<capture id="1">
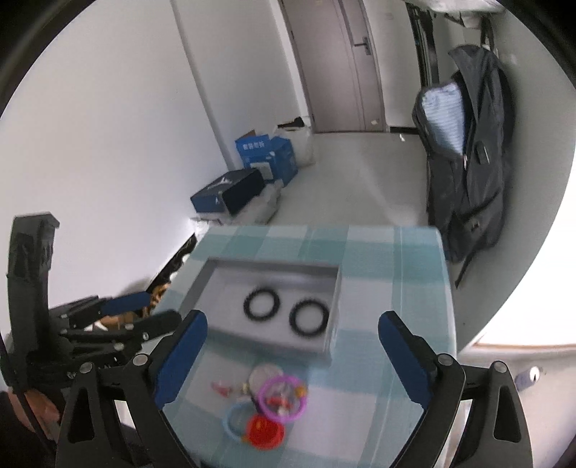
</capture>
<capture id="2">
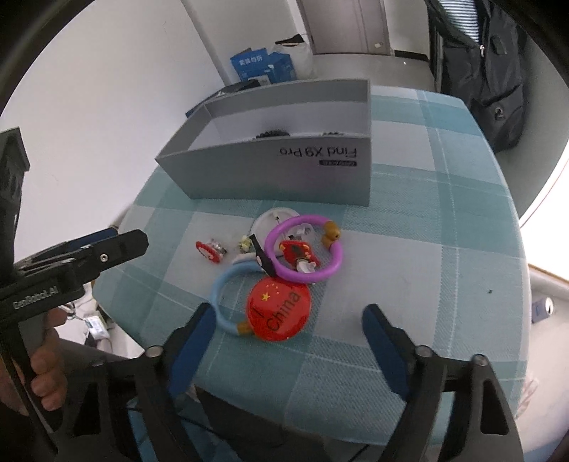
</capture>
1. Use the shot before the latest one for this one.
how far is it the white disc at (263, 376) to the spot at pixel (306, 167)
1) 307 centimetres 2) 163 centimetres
2
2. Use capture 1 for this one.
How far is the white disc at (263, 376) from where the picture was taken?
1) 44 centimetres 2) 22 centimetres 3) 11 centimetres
2
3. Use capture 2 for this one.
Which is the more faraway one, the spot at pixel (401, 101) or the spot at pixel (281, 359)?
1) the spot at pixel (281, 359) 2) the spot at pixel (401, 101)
2
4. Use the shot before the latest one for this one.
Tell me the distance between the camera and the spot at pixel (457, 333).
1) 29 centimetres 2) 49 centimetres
2
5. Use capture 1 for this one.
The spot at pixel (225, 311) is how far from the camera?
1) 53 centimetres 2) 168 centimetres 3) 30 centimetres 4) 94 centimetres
3
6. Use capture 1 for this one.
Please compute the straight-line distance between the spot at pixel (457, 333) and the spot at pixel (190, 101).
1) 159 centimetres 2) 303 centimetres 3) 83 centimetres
1
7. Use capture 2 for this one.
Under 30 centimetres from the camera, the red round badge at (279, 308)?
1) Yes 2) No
1
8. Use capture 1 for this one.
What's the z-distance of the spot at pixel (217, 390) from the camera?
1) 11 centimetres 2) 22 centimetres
2
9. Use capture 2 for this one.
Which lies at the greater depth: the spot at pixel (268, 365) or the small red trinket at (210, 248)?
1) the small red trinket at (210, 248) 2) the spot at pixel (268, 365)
1
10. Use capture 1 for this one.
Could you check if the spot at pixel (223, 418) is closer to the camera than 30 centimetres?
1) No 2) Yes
2
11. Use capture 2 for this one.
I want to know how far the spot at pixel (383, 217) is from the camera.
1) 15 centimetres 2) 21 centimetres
1
